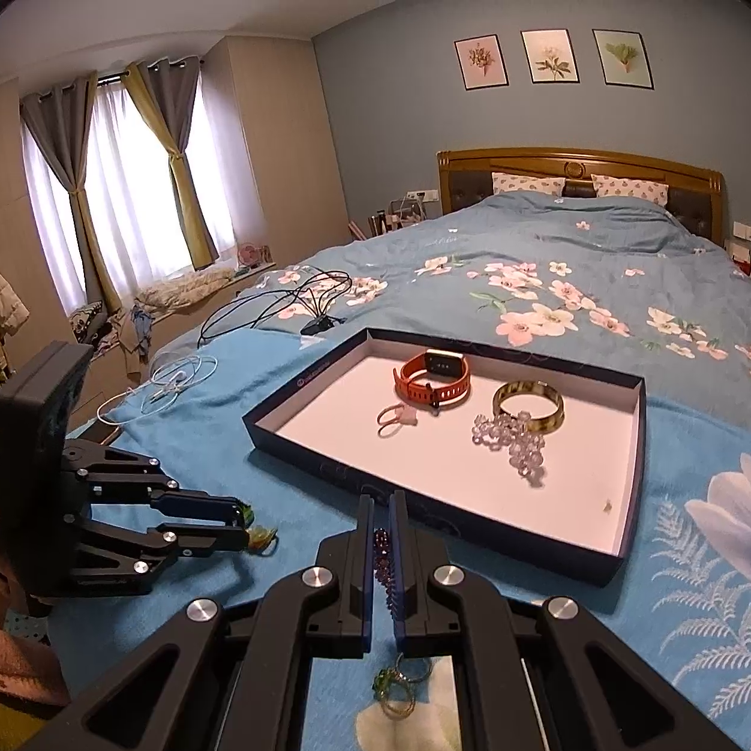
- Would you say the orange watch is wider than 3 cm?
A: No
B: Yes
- B
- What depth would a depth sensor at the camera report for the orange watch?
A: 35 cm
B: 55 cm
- A
